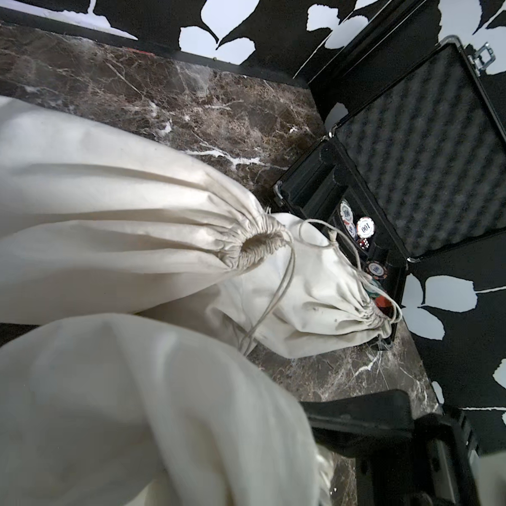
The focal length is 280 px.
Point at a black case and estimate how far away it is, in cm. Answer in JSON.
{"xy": [418, 159], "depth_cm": 48.6}
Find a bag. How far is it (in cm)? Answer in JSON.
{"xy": [36, 216], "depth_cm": 14.7}
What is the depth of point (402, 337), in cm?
54.0
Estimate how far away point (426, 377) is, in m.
0.550
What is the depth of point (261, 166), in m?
0.436
